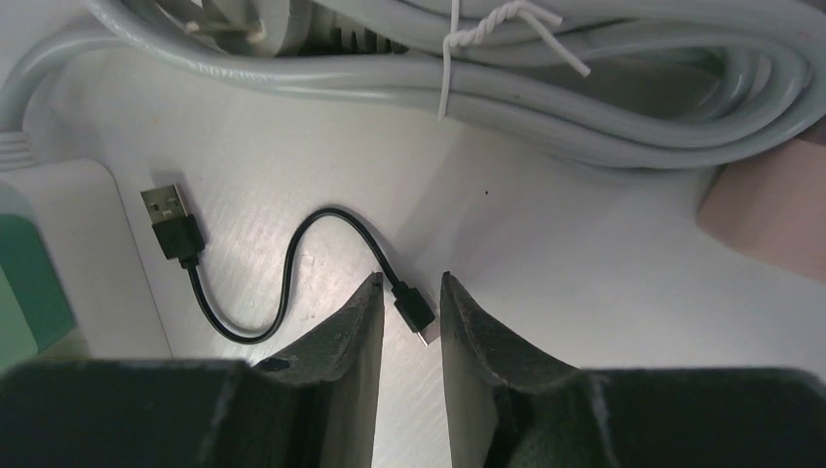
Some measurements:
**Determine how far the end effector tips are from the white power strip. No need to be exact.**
115 millimetres.

